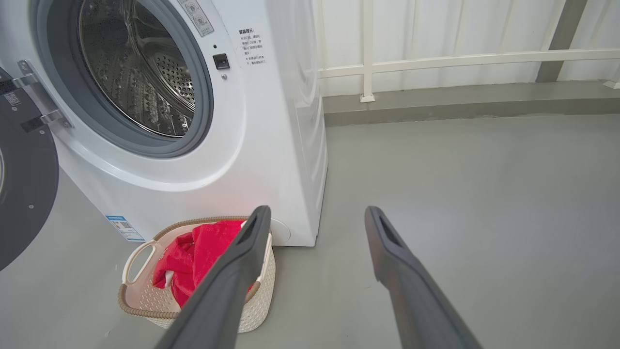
Question: Depth estimate for pixel column 293, row 20, please.
Answer: about 0.45 m

Question: What is the depth value of pixel column 267, row 64?
Answer: about 0.36 m

Question: How far is pixel column 63, row 15 from me, looking through this camera?
Answer: about 0.41 m

Question: Please compute the straight-line distance between pixel column 513, row 267 and pixel column 63, row 15.
Answer: about 1.06 m

